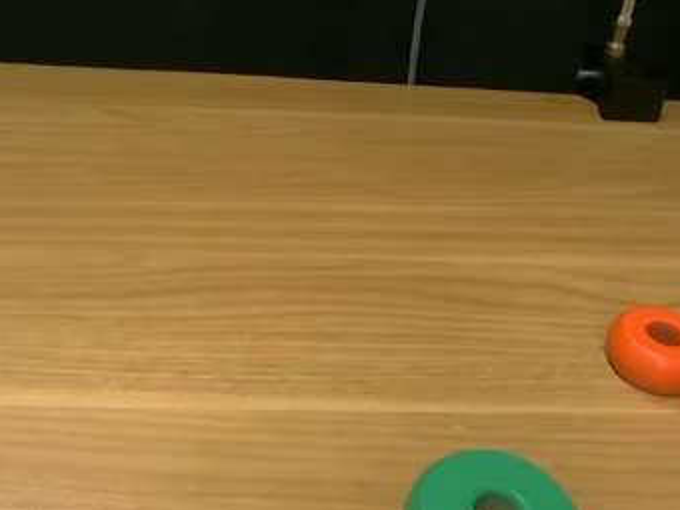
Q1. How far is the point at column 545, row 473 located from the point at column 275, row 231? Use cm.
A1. 20.1 centimeters.

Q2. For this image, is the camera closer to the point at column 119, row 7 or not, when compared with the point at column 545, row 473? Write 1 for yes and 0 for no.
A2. 0

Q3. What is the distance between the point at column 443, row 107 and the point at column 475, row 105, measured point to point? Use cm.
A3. 2.7 centimeters.

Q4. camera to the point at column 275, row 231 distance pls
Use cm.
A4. 41.7 centimeters.

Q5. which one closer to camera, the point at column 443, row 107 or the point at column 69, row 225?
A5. The point at column 69, row 225.

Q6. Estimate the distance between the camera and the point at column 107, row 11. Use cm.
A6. 66.7 centimeters.

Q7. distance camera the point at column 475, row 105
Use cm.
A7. 59.0 centimeters.

